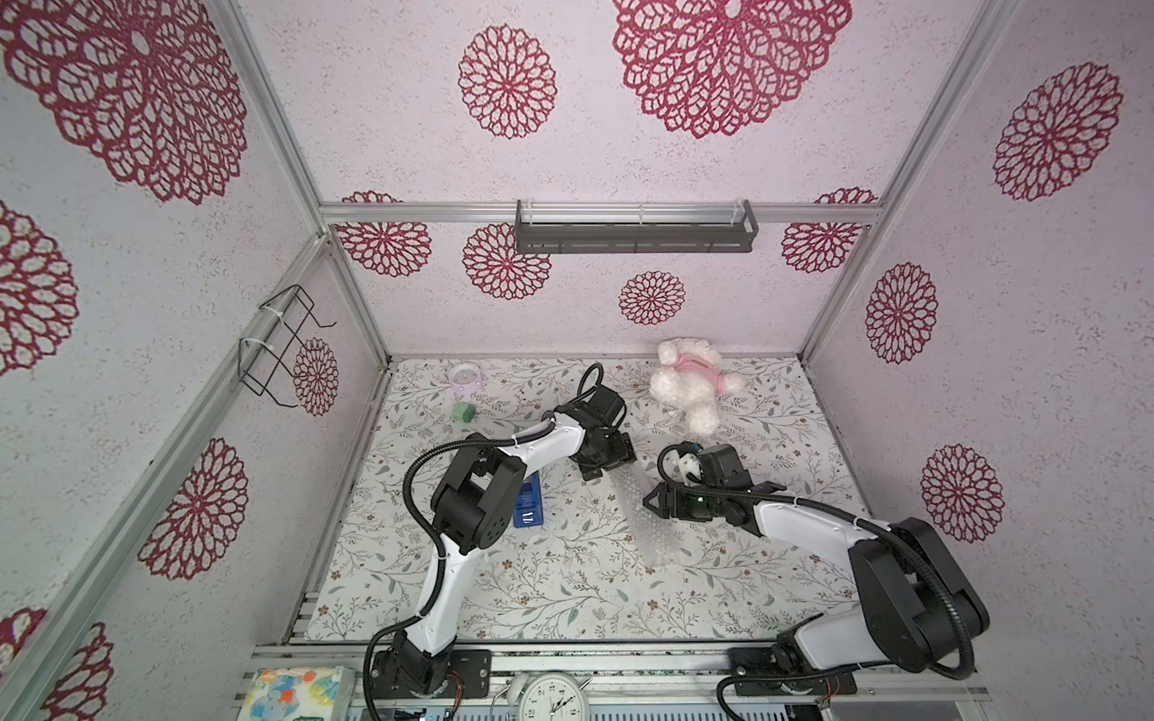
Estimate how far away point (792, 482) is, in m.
1.00
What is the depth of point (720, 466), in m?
0.73
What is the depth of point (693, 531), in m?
0.92
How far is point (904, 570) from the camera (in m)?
0.45
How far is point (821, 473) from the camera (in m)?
1.01
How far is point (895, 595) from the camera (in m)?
0.44
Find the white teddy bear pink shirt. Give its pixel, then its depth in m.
(690, 386), 1.054 m
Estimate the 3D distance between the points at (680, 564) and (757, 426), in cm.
41.7
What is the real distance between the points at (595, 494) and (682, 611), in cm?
28.3
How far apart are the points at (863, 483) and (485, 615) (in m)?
0.89
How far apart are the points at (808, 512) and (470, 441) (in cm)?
44.9
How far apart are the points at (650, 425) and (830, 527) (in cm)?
58.5
